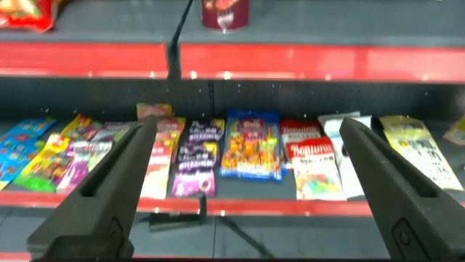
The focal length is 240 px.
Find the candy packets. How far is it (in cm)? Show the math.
Pixel: (251, 145)
Opposite edges: (225, 143), (280, 147)
Apparent size = sqrt((280 - 225)^2 + (147 - 143)^2) = 55 px
Physical size ≈ 15.0 cm
Distance from the camera = focal length * physical size / apparent size = 240 * 15.0 / 55 = 65.5 cm
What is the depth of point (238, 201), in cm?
57.1
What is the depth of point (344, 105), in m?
0.722
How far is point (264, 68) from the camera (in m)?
0.287
